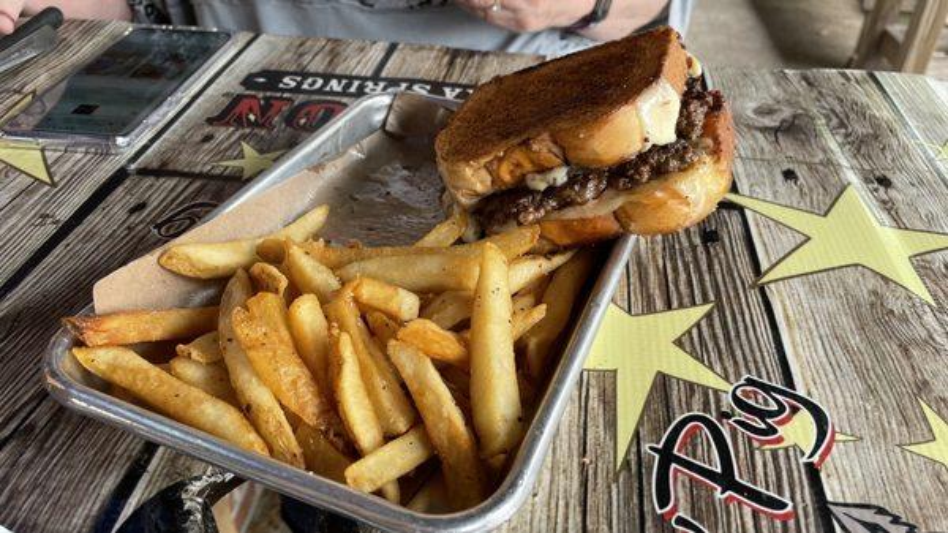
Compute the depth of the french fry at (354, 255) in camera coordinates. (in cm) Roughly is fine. Roughly 48 centimetres from the viewpoint.
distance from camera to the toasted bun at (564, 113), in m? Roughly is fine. 0.49 metres.
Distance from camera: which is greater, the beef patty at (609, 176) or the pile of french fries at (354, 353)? The beef patty, it's more distant.
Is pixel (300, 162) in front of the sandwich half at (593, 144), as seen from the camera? Nope
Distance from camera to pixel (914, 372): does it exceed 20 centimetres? Yep
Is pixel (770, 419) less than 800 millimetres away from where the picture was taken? Yep
